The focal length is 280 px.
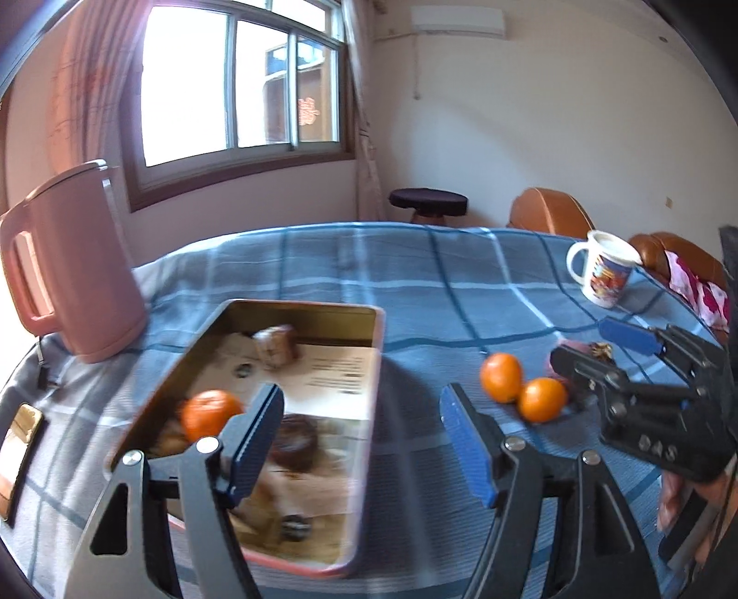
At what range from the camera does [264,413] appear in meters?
0.092

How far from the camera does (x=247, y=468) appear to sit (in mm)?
70

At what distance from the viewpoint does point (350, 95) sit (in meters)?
1.764

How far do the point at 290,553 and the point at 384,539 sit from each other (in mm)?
53

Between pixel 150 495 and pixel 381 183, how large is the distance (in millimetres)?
2694

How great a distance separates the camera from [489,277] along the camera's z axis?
1.191 feet

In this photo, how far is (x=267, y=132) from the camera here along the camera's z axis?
135.4 cm

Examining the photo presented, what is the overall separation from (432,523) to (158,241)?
1202mm

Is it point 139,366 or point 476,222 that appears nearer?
point 139,366

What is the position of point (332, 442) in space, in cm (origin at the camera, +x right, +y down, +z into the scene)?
(-1.9, 8.7, 17.8)

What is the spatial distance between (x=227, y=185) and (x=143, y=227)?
472mm

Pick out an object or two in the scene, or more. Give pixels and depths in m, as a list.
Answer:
- rectangular tin (369,415): 0.145 m

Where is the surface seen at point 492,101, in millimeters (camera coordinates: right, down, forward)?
(1090, -1770, 1632)

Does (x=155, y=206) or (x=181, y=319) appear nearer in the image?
(x=181, y=319)

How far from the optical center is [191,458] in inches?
2.48

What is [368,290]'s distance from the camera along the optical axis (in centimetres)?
32.7

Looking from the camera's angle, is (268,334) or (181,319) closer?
(268,334)

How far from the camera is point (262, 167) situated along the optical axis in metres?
1.286
